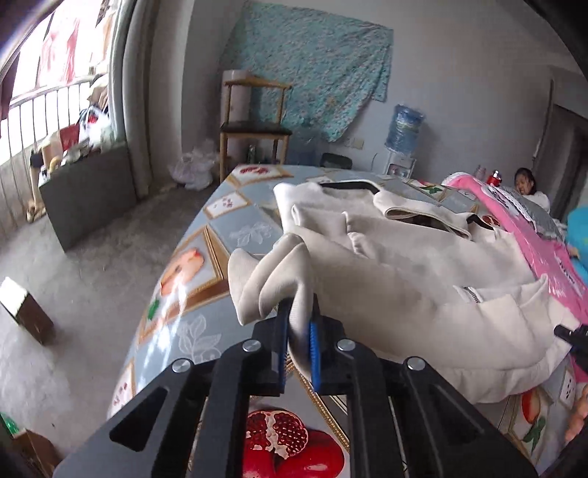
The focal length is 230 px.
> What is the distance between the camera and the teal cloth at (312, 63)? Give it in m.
about 1.322 meters
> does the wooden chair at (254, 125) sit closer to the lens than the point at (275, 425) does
no
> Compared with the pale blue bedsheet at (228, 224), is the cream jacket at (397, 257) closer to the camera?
yes
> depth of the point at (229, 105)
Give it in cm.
about 120.6 centimeters
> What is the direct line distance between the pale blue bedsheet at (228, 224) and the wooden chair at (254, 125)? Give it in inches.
about 45.1 inches
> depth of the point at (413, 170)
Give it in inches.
about 69.4 inches
